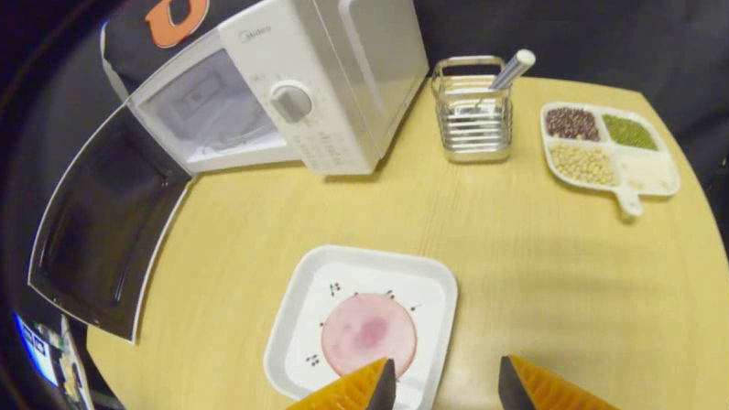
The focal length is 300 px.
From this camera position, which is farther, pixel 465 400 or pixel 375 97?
pixel 375 97

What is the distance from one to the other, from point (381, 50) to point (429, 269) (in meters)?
0.270

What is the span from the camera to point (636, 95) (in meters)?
0.304

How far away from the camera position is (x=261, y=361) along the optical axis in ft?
0.792

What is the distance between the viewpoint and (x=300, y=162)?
41.7 centimetres

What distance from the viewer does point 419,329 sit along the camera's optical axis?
0.208 metres

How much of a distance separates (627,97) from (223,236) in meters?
0.665

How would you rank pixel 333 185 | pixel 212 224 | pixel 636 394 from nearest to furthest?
pixel 636 394 → pixel 333 185 → pixel 212 224

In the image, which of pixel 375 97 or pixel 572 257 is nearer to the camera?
pixel 572 257

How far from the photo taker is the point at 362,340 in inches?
8.56

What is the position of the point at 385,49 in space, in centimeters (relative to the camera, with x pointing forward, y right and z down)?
(30.0, 1.1, -20.6)

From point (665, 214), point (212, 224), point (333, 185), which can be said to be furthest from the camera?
point (212, 224)

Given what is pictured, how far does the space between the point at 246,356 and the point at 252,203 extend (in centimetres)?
23.0

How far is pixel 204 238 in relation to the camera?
400 millimetres

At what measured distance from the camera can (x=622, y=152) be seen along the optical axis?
0.231m

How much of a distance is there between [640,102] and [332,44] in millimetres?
461

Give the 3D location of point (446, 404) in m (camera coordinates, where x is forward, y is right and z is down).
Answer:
(0.161, 0.052, 0.165)

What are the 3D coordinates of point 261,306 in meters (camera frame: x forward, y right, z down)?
(0.283, -0.115, 0.114)

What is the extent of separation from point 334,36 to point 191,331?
15.73 inches

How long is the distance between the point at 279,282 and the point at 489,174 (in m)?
0.254

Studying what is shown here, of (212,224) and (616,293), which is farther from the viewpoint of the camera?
(212,224)

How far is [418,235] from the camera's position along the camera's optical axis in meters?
0.266

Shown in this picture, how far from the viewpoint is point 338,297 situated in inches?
10.02
